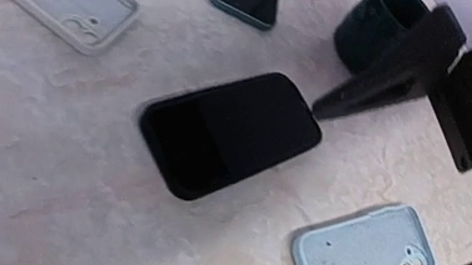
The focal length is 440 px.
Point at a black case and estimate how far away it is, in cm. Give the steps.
Location: (231, 132)
Opposite edges: (213, 86), (249, 177)
Apparent span = √((249 - 213)² + (177 - 86)²) = 98 px
True span ≈ 7.7 cm
Depth = focal length × true span / apparent span = 440 × 7.7 / 98 = 34.6 cm
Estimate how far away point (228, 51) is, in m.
0.395
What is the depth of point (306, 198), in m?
0.343
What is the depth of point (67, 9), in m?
0.344
